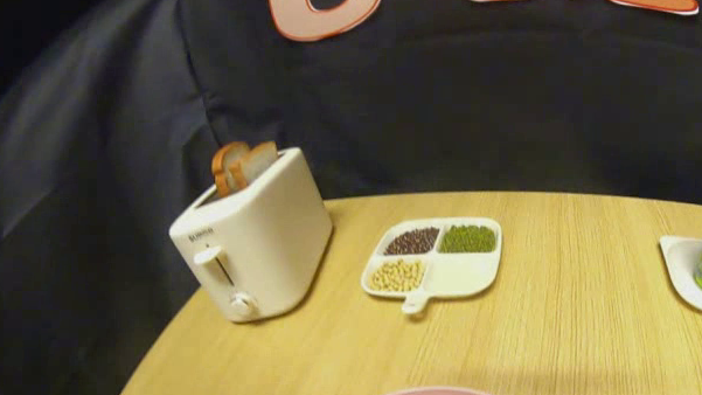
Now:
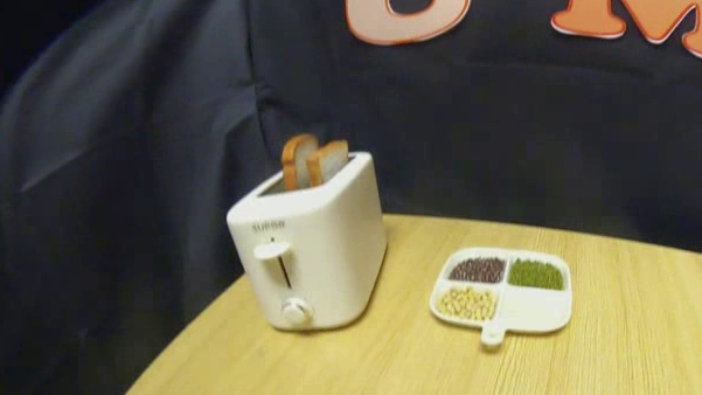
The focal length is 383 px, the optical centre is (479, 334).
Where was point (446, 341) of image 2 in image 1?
[377, 315]
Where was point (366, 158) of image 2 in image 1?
[294, 153]
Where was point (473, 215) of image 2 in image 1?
[418, 188]
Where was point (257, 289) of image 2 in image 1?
[208, 289]
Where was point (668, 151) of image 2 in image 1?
[605, 100]
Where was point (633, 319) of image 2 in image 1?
[568, 275]
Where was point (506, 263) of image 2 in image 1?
[440, 232]
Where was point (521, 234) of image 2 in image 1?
[462, 200]
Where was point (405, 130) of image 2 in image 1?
[347, 116]
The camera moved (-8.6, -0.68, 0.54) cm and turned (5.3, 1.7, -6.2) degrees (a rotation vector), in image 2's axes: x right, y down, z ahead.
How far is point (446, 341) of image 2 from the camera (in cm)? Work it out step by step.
Same point in image 1: (377, 315)
Lens distortion: small
With the camera's turn undone = (377, 315) rotated by (-5.3, -1.7, 6.2) degrees = (366, 339)
Parallax in x = 366 - 446 = -80 px
Pixels from centre = 366 - 479 = -113 px
Depth = (focal length · move right - pixels from centre · move ahead) / parallax = (383 · (-8.6) - (-113) · 0.54) / (-80) = (-3293.8 - (-61.02)) / (-80) = -3232.78 / (-80) = 40.4 cm
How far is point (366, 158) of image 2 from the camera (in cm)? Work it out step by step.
Same point in image 1: (294, 153)
Lens distortion: too large to triangulate
Depth ≈ 40.1 cm
